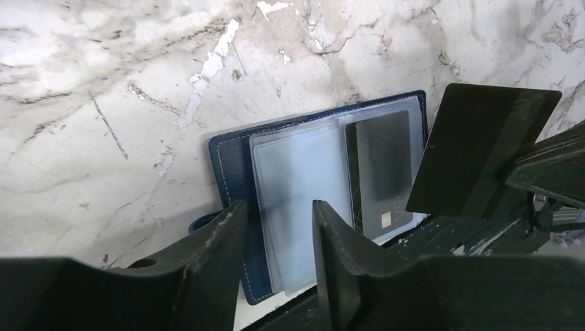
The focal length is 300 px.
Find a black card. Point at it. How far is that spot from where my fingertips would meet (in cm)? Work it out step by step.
Where the fingertips would meet: at (280, 207), depth ≈ 14.9 cm
Black card: at (379, 134), depth ≈ 19.8 cm
Forward = object depth − fingertip depth = 19.8 − 14.9 = 4.9 cm
Right of the fingertips ≈ 6.3 cm
Down from the fingertips ≈ -4.2 cm
Straight-line distance = √(forward² + right² + down²) = √(4.9² + 6.3² + (-4.2)²) = 9.0 cm
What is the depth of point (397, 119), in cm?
20.4
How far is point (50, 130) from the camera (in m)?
0.12
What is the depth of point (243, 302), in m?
0.18
